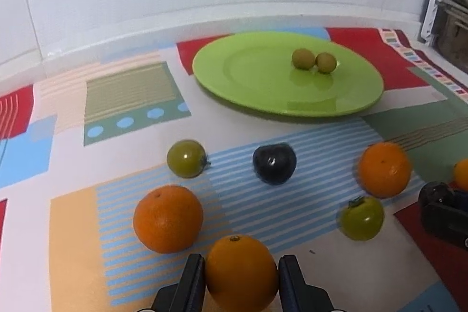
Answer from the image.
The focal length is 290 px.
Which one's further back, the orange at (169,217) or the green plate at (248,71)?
The green plate

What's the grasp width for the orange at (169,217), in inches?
1.5 in

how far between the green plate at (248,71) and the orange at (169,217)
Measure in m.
0.228 m

